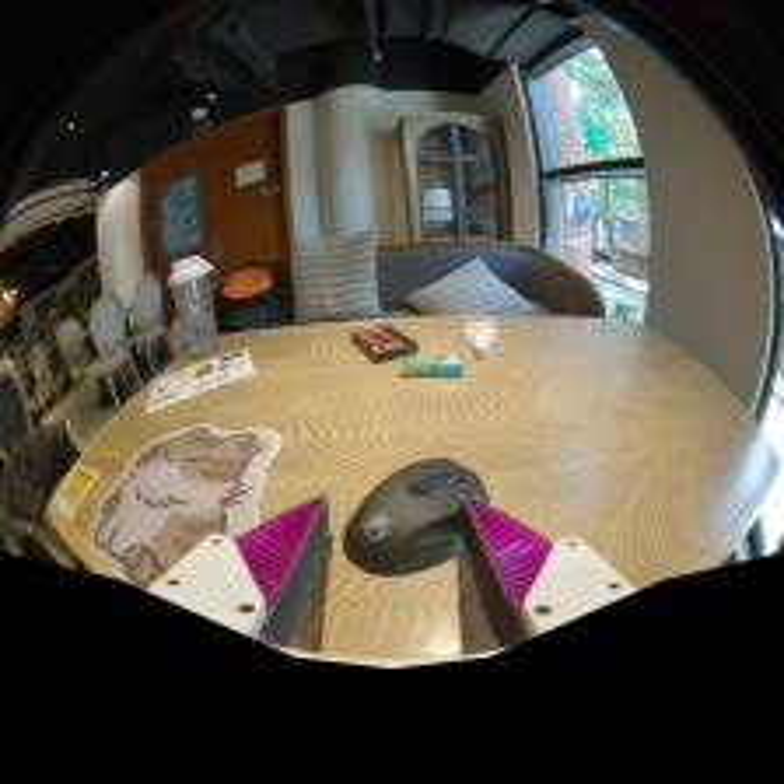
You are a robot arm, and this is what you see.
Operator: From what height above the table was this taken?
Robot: approximately 20.6 cm
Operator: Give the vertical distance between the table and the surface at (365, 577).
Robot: approximately 0.0 cm
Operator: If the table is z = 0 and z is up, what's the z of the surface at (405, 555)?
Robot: approximately 2.1 cm
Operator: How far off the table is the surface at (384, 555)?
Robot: approximately 2.3 cm
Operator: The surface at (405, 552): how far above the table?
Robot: approximately 2.3 cm
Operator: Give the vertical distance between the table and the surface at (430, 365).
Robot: approximately 1.6 cm
